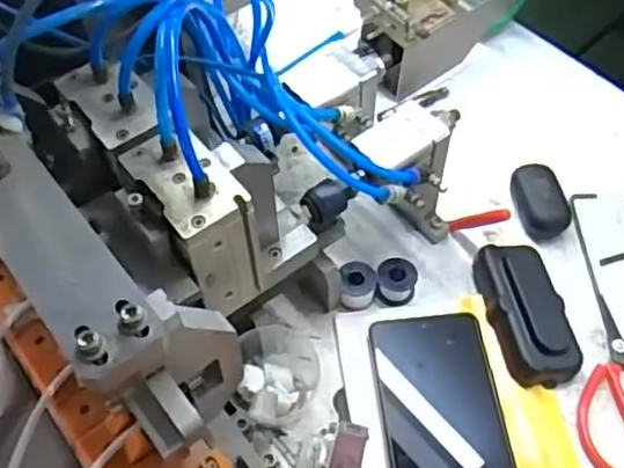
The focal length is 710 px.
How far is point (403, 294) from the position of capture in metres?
0.535

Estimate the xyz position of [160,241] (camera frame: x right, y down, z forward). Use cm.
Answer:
(-7.8, 0.4, 36.3)

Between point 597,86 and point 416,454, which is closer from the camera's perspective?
point 416,454

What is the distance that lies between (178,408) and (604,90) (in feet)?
1.673

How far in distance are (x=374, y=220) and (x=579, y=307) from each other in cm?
16.9

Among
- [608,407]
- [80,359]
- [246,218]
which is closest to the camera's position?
[80,359]

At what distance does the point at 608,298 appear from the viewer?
53.6 cm

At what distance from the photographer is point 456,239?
0.573 meters

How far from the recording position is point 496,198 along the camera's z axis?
1.938ft

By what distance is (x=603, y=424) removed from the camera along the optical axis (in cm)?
48.4

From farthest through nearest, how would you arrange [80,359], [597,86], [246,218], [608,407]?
[597,86] > [608,407] > [246,218] > [80,359]

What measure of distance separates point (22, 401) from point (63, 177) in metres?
0.128

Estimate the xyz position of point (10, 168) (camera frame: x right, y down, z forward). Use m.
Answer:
(-0.150, -0.033, 0.349)

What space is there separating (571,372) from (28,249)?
366mm

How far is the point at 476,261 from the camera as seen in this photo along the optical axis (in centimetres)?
54.6

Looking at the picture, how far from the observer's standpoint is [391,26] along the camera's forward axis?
1.949 feet

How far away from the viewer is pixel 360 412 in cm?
48.6

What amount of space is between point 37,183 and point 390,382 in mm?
272

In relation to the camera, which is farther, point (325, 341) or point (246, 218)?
point (325, 341)

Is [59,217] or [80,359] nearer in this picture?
[80,359]

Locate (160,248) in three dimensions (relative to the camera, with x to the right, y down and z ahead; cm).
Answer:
(-7.8, 0.7, 36.5)

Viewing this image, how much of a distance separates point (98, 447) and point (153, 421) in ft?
0.155

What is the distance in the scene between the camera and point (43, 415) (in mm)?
363
